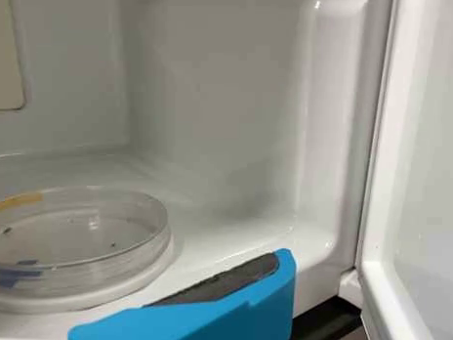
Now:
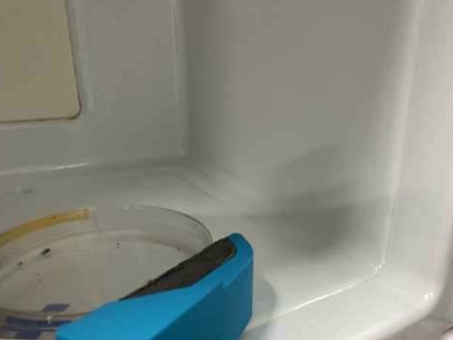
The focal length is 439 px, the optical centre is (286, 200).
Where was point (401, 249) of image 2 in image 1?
[308, 213]
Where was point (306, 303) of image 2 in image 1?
[238, 251]
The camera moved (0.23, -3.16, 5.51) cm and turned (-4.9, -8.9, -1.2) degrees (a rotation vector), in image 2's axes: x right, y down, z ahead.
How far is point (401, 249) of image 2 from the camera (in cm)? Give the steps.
In image 1: (308, 213)
Lens distortion: small
Corrected for the turn = (308, 213) rotated by (4.9, 8.9, 1.2) degrees = (378, 176)
Disparity in y = 176 - 249 = -73 px
Pixels from centre = 176 - 200 = -24 px
Depth = (focal length * move down - pixels from centre * move ahead) / disparity = (439 * (-3.16) - (-24) * 5.51) / (-73) = (-1387.24 - (-132.24)) / (-73) = -1255 / (-73) = 17.2 cm
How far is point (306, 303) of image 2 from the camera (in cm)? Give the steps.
In image 1: (238, 251)
Lens distortion: small
Corrected for the turn = (238, 251) rotated by (4.9, 8.9, 1.2) degrees = (306, 213)
Disparity in y = 213 - 303 = -90 px
Pixels from centre = 213 - 200 = 13 px
Depth = (focal length * move down - pixels from centre * move ahead) / disparity = (439 * (-3.16) - 13 * 5.51) / (-90) = (-1387.24 - 71.63) / (-90) = -1458.87 / (-90) = 16.2 cm
